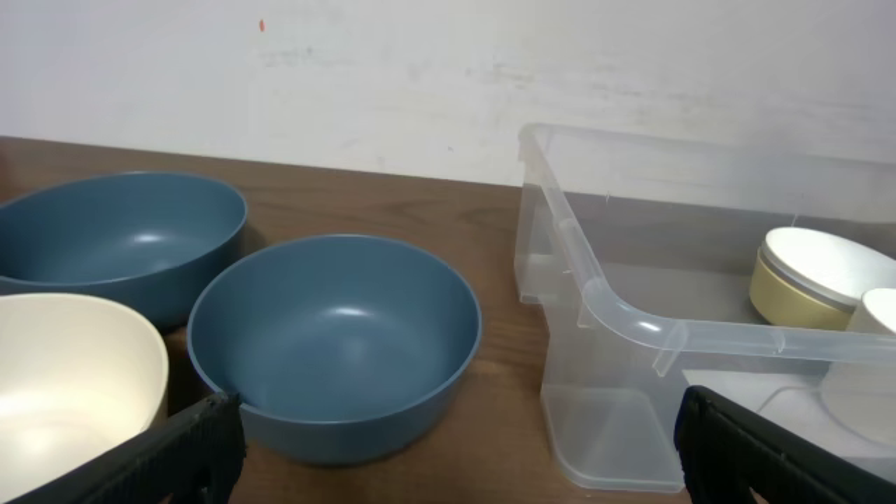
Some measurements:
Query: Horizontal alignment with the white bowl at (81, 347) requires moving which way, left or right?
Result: Left
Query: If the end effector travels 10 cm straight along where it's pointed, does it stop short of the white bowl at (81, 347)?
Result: Yep
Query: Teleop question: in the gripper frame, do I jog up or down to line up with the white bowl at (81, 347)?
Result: Down
